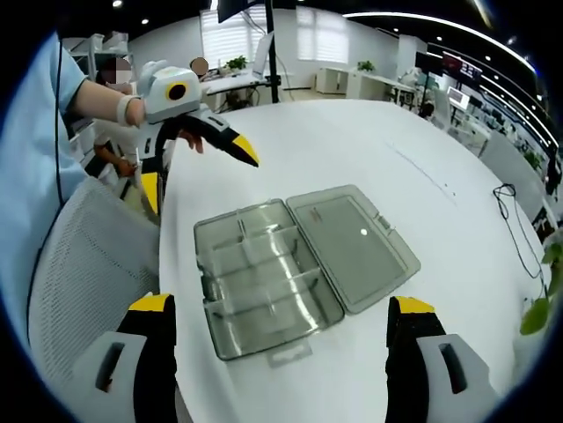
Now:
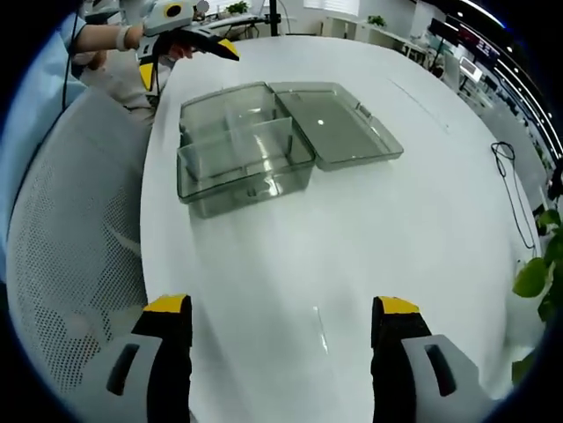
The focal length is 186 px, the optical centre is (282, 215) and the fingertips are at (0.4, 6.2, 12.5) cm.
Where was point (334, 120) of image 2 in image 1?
[355, 239]
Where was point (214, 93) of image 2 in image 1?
[229, 213]
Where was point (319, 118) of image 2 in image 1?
[340, 240]
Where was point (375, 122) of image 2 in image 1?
[394, 235]
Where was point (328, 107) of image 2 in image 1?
[347, 220]
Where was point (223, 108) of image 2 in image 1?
[239, 229]
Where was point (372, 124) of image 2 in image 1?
[391, 238]
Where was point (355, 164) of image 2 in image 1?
[380, 297]
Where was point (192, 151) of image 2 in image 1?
[220, 306]
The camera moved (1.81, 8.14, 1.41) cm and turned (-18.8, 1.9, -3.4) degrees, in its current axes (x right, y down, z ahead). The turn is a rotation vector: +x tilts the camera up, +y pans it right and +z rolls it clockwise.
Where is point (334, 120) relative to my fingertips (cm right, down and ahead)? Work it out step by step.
Match in image 1: (355, 239)
Lens distortion: too large to triangulate
Estimated depth ≈ 19.9 cm
Right of the camera ≈ 6.4 cm
Down from the camera ≈ -11.5 cm
Offset = (right, down, depth) - fingertips = (6.4, -11.5, 19.9) - (0.4, 6.2, 12.5) = (6.0, -17.7, 7.4) cm
Between the fingers? no
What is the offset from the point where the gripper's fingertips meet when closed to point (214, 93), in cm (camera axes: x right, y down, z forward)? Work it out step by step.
Match in image 1: (229, 213)
Lens distortion: too large to triangulate
Estimated depth ≈ 19.4 cm
Right of the camera ≈ -8.9 cm
Down from the camera ≈ -15.9 cm
Offset = (right, down, depth) - fingertips = (-8.9, -15.9, 19.4) - (0.4, 6.2, 12.5) = (-9.3, -22.1, 6.9) cm
Between the fingers? no
